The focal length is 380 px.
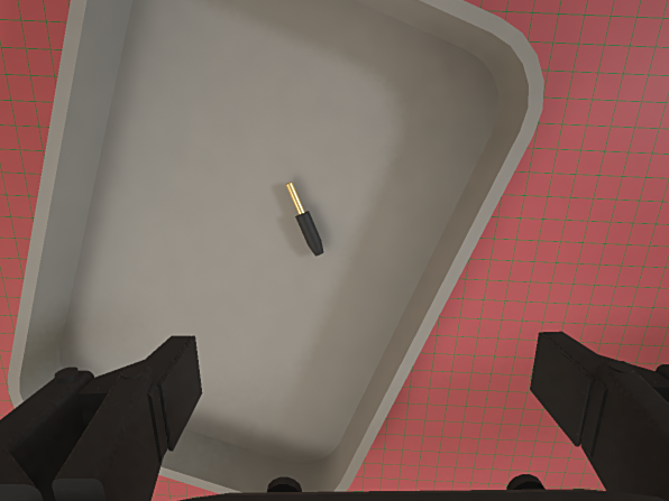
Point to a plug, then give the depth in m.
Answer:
(305, 223), 0.204 m

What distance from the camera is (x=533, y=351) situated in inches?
9.32

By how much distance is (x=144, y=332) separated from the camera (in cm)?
23.2

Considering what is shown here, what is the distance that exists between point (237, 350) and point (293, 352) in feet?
0.113

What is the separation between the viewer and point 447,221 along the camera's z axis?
21.2cm

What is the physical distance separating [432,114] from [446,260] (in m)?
0.074

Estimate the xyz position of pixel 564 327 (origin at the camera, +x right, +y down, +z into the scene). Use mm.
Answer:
(138, 47, 232)

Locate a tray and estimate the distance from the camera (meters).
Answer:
(217,211), 0.211 meters

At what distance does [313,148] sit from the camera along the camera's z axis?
0.202 meters

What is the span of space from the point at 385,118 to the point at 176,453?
230mm

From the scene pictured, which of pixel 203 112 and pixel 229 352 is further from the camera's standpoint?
pixel 229 352

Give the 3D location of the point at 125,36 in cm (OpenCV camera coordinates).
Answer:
(-10.2, -10.5, 18.8)

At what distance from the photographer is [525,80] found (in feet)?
0.537

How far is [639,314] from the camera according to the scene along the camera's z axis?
9.02 inches

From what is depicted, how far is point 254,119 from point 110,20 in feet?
0.243

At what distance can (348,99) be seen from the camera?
0.639 feet

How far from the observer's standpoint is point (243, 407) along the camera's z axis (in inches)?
9.71

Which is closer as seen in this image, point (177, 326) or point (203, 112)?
point (203, 112)
